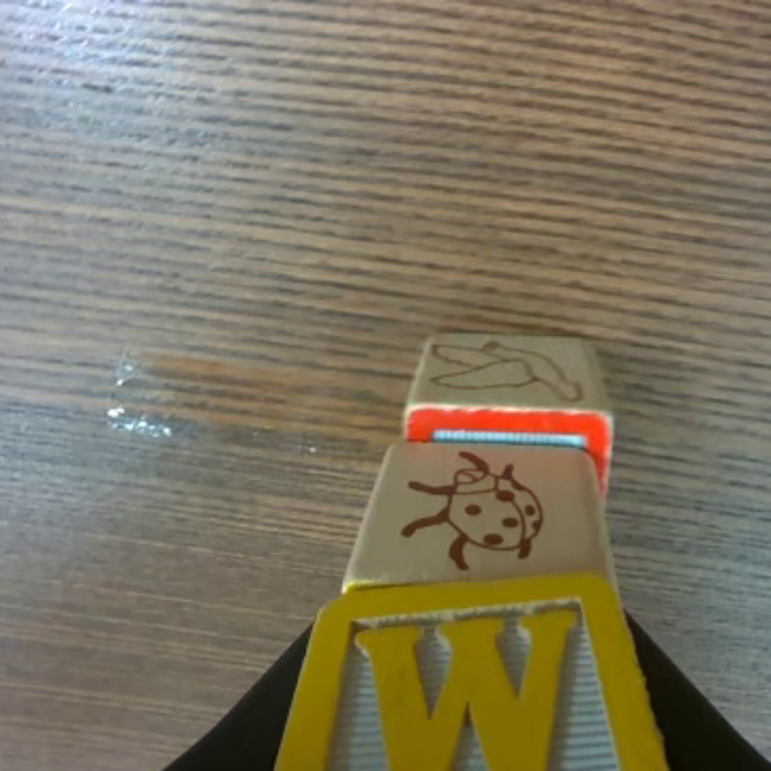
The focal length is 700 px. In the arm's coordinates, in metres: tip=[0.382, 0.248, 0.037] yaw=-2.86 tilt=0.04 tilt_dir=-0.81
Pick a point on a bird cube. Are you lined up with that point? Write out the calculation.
Bird cube: at (506, 386)
Spot straight below the gripper: (482, 471)
Gap right in the picture ≈ 0.004 m
Gap up in the picture ≈ 0.029 m
Picture right, in the arm's axes = (cos(yaw), sin(yaw)) = (cos(-2.86), sin(-2.86)) = (-0.961, -0.278)
Picture up, in the arm's axes = (-sin(yaw), cos(yaw)) = (0.278, -0.961)
Move = gap right * picture right + gap up * picture up = 0.004 * (-0.961, -0.278) + 0.029 * (0.278, -0.961) = (0.004, -0.029) m
New position = tip + move = (0.382, 0.248) + (0.004, -0.029) = (0.386, 0.219) m
Distance to move = sqrt(0.004^2 + (-0.029)^2) = 0.029 m
Lined up (within 0.02 m)? 0.029 >= 0.02, so no
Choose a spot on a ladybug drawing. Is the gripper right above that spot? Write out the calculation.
Ladybug drawing: at (491, 512)
Spot straight below the gripper: (482, 471)
Gap right in the picture ≈ 0.002 m
Gap up in the picture ≈ 0.022 m (as if seen from straight overhead; perspective puts the point's pixel below the landing spot)
Picture right, in the arm's axes = (cos(yaw), sin(yaw)) = (cos(-2.86), sin(-2.86)) = (-0.961, -0.278)
Picture up, in the arm's axes = (-sin(yaw), cos(yaw)) = (0.278, -0.961)
Move = gap right * picture right + gap up * picture up = 0.002 * (-0.961, -0.278) + 0.022 * (0.278, -0.961) = (0.004, -0.022) m
New position = tip + move = (0.382, 0.248) + (0.004, -0.022) = (0.386, 0.226) m
Distance to move = sqrt(0.004^2 + (-0.022)^2) = 0.022 m
Lined up (within 0.02 m)? 0.022 >= 0.02, so no
